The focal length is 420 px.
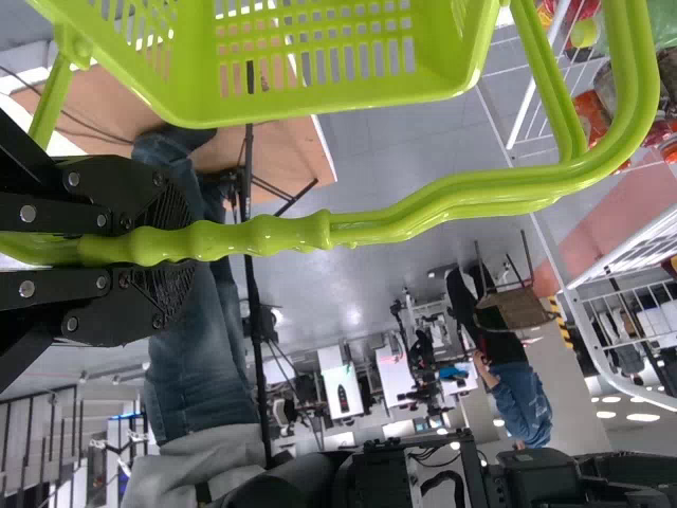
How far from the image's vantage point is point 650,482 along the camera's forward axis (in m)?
0.282

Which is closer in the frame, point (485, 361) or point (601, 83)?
point (601, 83)

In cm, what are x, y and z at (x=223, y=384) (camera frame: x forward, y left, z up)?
(107.6, 29.6, -35.0)

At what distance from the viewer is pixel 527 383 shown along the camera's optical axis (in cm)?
296.8

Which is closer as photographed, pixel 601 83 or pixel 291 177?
pixel 601 83

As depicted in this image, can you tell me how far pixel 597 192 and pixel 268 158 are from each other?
90.69 inches

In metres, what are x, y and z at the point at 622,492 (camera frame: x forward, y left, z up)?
(0.252, -0.174, -0.149)

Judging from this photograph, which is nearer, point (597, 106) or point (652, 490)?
point (652, 490)

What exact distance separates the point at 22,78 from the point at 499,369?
3009mm

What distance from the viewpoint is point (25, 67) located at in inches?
42.79

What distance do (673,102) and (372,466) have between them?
2.007ft

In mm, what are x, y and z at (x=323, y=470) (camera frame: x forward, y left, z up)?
(341, 12, -182)

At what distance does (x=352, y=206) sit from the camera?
7.446 ft

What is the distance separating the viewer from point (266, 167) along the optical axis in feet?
5.298

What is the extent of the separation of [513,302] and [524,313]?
13.4 cm

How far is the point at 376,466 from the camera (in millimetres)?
316

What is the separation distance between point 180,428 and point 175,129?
33.89 inches

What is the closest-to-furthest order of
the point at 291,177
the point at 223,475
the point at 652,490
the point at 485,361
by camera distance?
the point at 652,490, the point at 223,475, the point at 291,177, the point at 485,361

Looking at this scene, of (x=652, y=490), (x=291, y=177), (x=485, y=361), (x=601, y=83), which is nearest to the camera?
(x=652, y=490)

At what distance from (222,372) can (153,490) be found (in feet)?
1.000

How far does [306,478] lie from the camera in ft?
1.053

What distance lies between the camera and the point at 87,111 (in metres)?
1.203

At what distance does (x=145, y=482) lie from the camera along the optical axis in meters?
0.858
